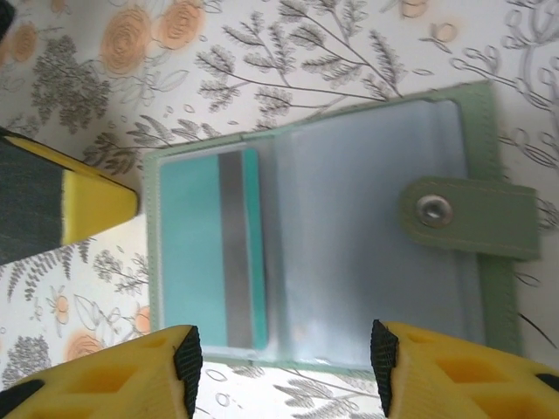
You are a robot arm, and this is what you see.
Which is the smaller object in reality, the thin teal plastic credit card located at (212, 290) or the card holder located at (298, 233)? -> The thin teal plastic credit card
If the thin teal plastic credit card were picked up and set down at the card holder located at (298, 233), which way would it have moved across the image: left or right? -> Right
